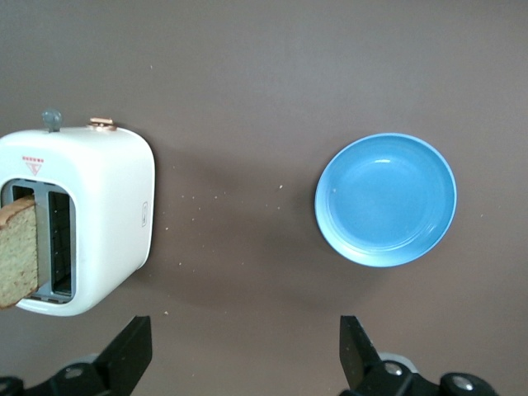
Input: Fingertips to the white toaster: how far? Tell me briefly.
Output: About 272 mm straight-line.
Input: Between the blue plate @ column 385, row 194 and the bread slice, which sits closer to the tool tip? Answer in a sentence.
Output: The bread slice, it's closer.
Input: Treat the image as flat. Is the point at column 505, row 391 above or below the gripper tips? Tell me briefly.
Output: The point at column 505, row 391 appears below the gripper tips in the image.
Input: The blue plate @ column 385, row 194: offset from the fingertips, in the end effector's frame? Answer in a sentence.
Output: Go 186 mm to the right, 45 mm up and 315 mm forward.
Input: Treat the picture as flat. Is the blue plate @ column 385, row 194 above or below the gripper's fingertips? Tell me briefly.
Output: In the picture, the blue plate @ column 385, row 194 is above the gripper's fingertips.
